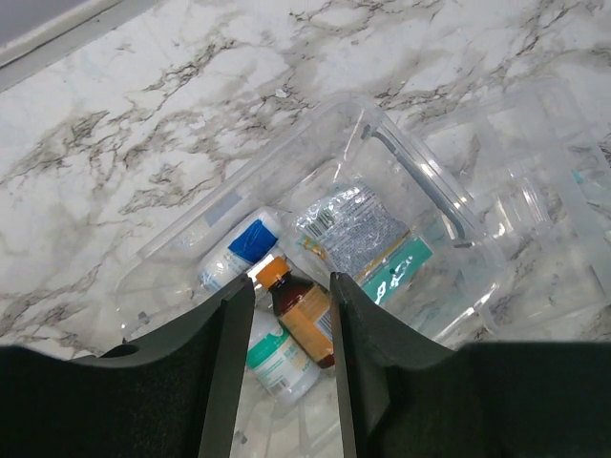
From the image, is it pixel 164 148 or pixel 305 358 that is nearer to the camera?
pixel 305 358

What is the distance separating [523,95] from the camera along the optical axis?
0.369m

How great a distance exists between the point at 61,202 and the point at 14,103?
110mm

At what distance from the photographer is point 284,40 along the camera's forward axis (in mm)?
370

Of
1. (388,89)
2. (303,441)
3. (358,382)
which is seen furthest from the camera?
(388,89)

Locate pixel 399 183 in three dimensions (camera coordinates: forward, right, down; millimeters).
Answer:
(361, 87, -49)

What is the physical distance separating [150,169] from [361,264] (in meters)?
0.220

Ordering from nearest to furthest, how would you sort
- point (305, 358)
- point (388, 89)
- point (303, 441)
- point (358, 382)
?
1. point (358, 382)
2. point (305, 358)
3. point (303, 441)
4. point (388, 89)

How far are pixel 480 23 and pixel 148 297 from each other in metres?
0.424

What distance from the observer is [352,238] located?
307 millimetres

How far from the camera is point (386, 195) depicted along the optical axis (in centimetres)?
35.9

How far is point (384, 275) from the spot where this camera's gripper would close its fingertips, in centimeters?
17.7

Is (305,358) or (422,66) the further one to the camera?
(422,66)

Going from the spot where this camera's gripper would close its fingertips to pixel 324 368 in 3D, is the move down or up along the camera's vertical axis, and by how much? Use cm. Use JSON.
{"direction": "down", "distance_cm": 10.6}

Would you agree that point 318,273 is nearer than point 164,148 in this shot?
Yes

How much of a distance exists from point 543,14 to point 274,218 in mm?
344

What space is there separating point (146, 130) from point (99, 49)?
0.316ft

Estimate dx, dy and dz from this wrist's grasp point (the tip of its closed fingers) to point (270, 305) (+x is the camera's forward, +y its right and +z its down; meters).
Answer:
(0.198, -0.028, 0.048)

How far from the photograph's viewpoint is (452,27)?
1.227 feet

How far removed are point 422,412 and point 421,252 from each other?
0.285m

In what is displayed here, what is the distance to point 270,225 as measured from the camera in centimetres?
32.0

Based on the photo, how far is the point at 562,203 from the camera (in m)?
0.361

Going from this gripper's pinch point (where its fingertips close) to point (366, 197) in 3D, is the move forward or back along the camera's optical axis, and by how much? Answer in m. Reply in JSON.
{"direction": "forward", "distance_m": 0.163}

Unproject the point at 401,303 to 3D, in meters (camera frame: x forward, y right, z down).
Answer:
(0.352, 0.087, 0.066)

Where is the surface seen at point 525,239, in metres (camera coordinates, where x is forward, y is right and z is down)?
(0.358, 0.209, 0.006)

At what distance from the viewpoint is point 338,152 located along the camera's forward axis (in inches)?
14.25

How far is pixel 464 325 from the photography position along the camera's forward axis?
35.1 centimetres
